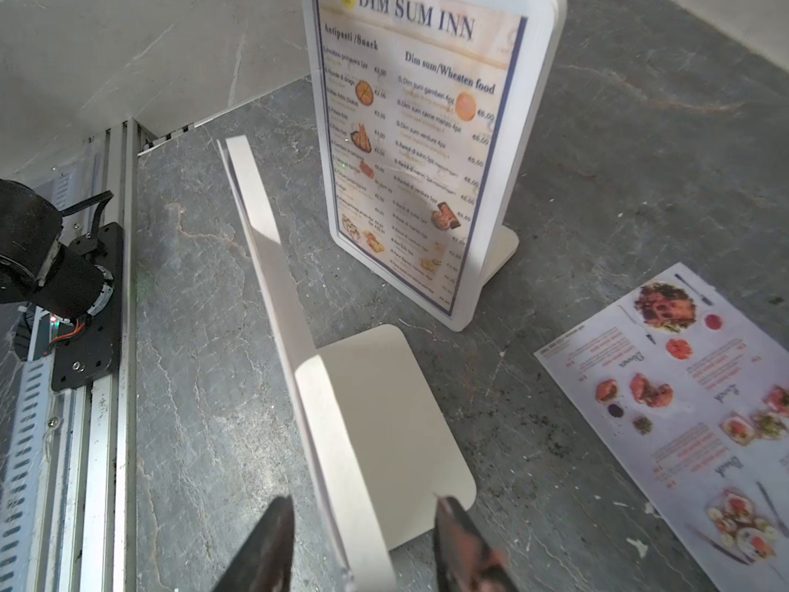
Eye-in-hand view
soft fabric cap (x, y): soft fabric cap not visible
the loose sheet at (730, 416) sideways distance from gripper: 0.243 meters right
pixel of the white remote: no white remote in this image
